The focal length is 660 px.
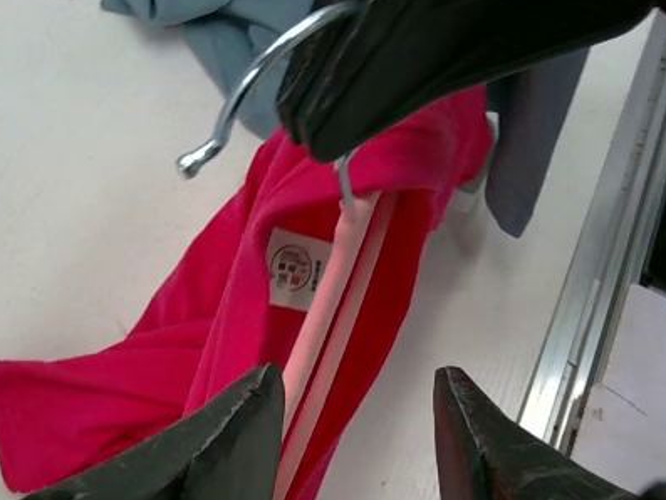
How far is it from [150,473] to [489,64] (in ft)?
0.338

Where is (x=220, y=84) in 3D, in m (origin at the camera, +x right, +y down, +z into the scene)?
(-0.089, -0.131, 0.547)

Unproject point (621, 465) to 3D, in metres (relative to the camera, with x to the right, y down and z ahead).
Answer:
(0.202, 0.151, 0.436)

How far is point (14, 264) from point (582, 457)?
0.420 metres

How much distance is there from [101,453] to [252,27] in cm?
34.9

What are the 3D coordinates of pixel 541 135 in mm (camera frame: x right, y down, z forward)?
(121, -66, 380)

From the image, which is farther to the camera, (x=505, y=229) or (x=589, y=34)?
(x=505, y=229)

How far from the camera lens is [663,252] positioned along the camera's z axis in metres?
0.507

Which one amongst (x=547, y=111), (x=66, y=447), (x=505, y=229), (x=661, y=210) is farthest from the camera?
(x=661, y=210)

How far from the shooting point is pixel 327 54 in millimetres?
125

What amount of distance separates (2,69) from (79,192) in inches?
5.04

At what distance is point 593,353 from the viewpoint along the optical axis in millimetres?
472

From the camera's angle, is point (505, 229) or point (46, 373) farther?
point (505, 229)

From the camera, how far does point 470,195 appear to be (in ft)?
1.654

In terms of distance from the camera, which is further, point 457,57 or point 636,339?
point 636,339

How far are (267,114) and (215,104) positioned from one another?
0.157 ft

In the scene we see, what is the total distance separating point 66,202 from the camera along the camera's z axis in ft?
1.633

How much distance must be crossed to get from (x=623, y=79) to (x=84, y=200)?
46.6cm

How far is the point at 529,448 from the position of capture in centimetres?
9.2

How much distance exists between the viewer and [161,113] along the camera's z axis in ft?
1.761

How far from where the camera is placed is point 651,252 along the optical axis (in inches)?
19.96

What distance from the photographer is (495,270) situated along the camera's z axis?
496mm

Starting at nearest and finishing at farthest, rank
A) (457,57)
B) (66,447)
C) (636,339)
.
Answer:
(457,57)
(66,447)
(636,339)
